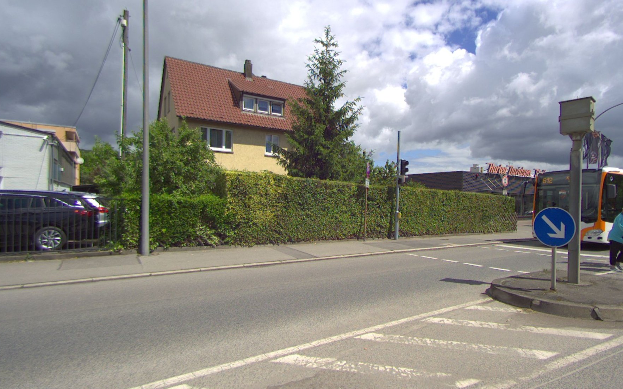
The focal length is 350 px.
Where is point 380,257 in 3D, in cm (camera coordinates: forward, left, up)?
(935, -190, -167)

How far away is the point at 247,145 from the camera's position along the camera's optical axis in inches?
957

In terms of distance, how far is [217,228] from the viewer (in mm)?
10273

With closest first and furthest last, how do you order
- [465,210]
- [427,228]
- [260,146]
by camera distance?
1. [427,228]
2. [465,210]
3. [260,146]

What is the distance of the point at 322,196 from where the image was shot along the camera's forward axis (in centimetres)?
1228

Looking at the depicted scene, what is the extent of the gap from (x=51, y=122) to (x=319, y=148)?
1831 inches

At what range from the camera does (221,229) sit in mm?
10346

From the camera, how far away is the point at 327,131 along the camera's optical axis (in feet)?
54.7

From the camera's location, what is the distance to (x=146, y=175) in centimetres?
1090

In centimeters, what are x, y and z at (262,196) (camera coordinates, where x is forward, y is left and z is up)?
(1089, 151, -7)

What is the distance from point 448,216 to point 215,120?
15584 mm

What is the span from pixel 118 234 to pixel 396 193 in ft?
32.1

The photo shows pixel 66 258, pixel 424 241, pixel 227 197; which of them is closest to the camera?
pixel 66 258

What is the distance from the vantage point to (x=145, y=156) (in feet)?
30.9

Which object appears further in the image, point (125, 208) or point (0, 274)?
point (125, 208)

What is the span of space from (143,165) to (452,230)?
1348 cm

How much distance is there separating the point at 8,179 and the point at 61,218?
2035 centimetres

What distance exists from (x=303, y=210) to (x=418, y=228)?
6.07m

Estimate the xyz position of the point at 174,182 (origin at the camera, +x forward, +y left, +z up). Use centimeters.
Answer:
(1017, 395, 34)

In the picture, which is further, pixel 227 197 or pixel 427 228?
pixel 427 228

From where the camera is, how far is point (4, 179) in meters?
23.8

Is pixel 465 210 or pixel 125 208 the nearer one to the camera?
pixel 125 208

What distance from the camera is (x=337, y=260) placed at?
8.78 meters
